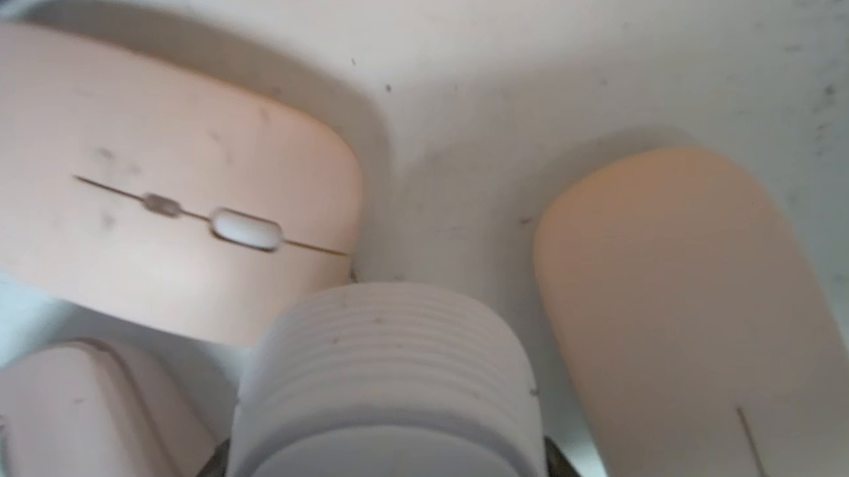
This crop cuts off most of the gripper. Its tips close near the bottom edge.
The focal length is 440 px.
For a straight-on approach to the white mouse at pixel (696, 330), shift the end effector 6.6 cm right and 2.3 cm up.
The camera depth at the white mouse at pixel (696, 330) is 9.5 cm.
